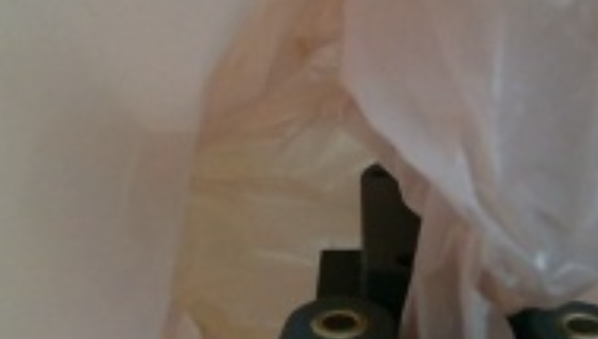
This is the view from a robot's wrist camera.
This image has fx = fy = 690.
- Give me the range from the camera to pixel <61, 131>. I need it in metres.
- 0.248 m from the camera.
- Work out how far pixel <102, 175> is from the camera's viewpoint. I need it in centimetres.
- Around 24.5 cm.
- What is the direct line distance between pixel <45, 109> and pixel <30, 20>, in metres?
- Somewhere around 0.033 m.
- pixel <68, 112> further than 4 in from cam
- yes
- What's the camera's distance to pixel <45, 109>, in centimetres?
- That's 24.9 cm.
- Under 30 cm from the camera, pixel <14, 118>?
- yes
